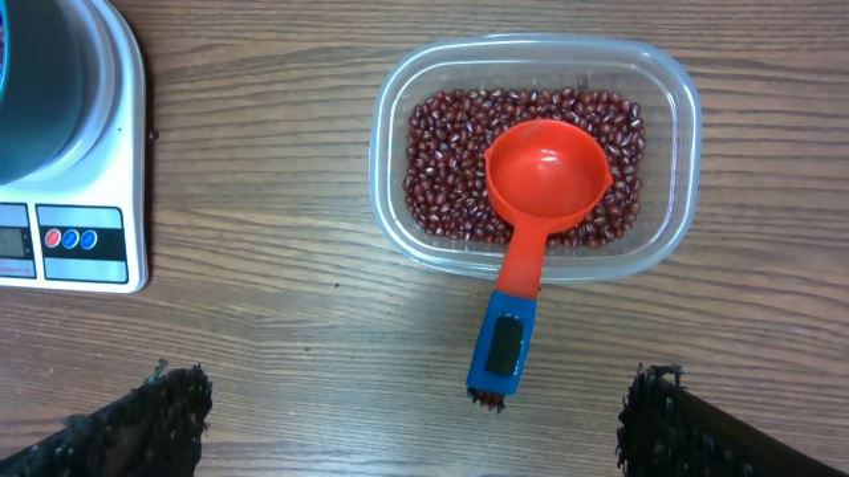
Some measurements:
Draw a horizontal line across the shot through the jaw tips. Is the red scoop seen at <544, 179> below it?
No.

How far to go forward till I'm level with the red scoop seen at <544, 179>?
0.170 metres ahead.

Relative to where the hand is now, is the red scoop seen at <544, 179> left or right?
Right.

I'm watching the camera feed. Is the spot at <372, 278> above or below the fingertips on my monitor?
The spot at <372, 278> appears above the fingertips in the image.

